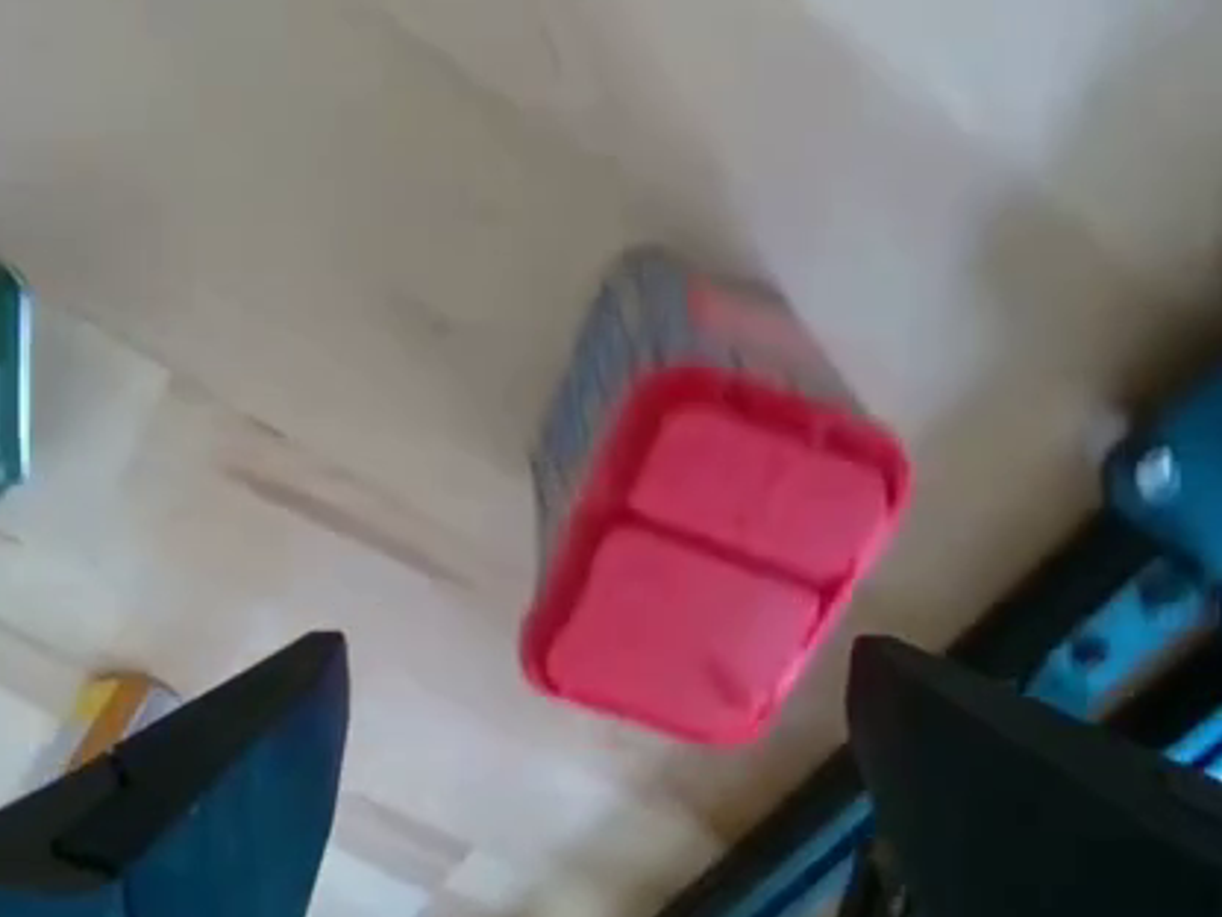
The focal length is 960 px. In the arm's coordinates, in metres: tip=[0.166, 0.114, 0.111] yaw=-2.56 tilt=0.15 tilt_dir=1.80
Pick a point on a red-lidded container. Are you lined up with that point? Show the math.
Red-lidded container: pixel (715, 568)
Going straight down, the gripper lands at: (604, 489)
Offset right in the image ≈ 0.018 m
Offset up in the image ≈ -0.013 m
Image right, in the arm's axes = (cos(yaw), sin(yaw)) = (cos(-2.56), sin(-2.56)) = (-0.836, -0.549)
Image up, in the arm's axes = (-sin(yaw), cos(yaw)) = (0.549, -0.836)
Move = offset right × image right + offset up × image up = 0.018 × (-0.836, -0.549) + (-0.013) × (0.549, -0.836) = (-0.022, 0.001) m
Target = tip + move = (0.166, 0.114) + (-0.022, 0.001) = (0.144, 0.115) m
Distance to move = √((-0.022)² + 0.001²) = 0.022 m
Lined up (within 0.02 m)? 0.022 ≥ 0.02, so no
